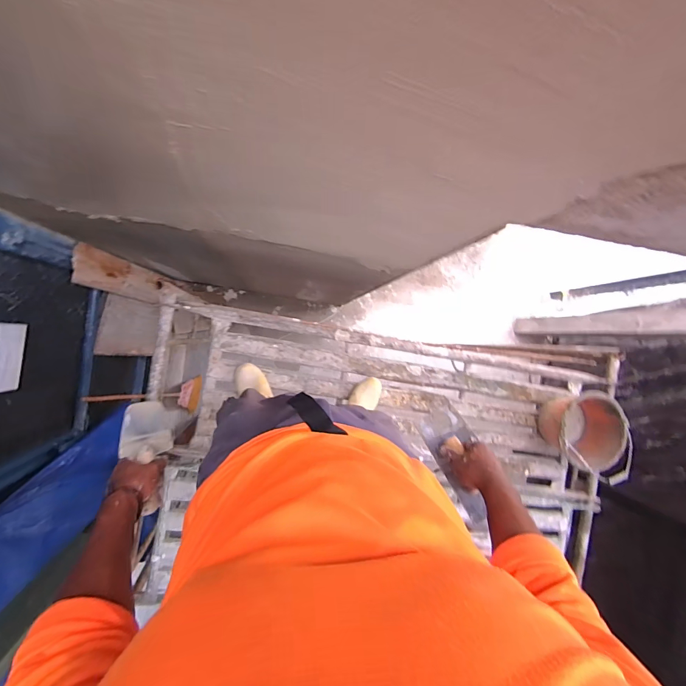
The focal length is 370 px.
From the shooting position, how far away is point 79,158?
1.121 meters

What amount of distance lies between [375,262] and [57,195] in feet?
3.409

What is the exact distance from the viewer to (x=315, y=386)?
1.339m

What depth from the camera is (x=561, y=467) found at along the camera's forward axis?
1.487 m

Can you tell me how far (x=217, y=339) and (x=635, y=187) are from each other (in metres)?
1.169

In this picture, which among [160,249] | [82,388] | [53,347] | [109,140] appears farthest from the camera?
[160,249]

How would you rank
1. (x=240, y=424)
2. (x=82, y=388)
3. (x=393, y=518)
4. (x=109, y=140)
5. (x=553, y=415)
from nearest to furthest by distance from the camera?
(x=393, y=518), (x=240, y=424), (x=109, y=140), (x=553, y=415), (x=82, y=388)

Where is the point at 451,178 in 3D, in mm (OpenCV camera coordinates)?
(186, -282, 634)

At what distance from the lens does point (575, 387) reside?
4.931 feet

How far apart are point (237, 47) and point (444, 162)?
0.344 metres

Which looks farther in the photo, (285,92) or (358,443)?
(285,92)

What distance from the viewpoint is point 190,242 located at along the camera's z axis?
7.949 ft

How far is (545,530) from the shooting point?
146.6 centimetres

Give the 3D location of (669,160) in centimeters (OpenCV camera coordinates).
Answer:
(45.3, -25.3, 51.4)

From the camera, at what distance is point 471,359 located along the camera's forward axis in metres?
1.464

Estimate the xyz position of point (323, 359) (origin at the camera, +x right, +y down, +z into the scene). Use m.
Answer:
(-0.069, 0.061, 1.340)

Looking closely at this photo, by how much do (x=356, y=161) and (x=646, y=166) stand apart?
448 mm

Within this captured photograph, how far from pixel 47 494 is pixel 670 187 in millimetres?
2362

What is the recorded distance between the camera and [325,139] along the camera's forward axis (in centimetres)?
63.3

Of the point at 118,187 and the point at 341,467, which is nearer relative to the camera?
the point at 341,467

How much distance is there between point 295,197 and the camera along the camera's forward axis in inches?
37.94

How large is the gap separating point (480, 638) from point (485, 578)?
54 millimetres

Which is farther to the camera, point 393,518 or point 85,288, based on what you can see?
point 85,288
